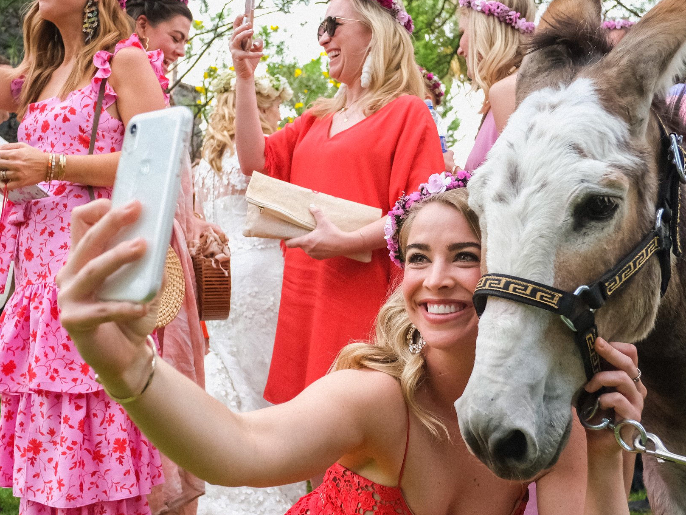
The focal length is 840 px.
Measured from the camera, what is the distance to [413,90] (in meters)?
3.51

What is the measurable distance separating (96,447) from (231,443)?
5.09 ft

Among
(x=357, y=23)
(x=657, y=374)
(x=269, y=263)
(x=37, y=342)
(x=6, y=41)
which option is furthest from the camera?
(x=6, y=41)

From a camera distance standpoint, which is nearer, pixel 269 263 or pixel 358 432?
pixel 358 432

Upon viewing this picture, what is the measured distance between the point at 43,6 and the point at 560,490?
248cm

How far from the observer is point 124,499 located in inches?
115

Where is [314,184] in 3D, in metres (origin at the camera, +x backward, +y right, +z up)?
(-3.46, -0.12, 0.30)

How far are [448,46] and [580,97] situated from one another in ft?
21.1

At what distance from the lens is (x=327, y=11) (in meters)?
3.62

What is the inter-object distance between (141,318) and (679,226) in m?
1.56

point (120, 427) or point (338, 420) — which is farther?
point (120, 427)

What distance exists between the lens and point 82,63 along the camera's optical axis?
3.07 metres

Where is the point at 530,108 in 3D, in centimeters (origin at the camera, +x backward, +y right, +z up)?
(-199, 44, 35)

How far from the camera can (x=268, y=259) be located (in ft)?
15.8

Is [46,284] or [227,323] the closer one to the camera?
[46,284]

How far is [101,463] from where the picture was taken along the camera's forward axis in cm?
288

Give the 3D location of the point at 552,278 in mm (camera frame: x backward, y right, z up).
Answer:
(-1743, 433, -43)

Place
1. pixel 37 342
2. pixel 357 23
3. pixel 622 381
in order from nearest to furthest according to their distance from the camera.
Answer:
pixel 622 381 < pixel 37 342 < pixel 357 23

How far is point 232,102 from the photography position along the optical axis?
17.7 ft

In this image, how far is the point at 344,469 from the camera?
2.21 meters

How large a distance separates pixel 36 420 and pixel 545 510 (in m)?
1.76

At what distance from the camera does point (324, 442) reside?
1787mm

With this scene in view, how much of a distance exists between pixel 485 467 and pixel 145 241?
134 cm
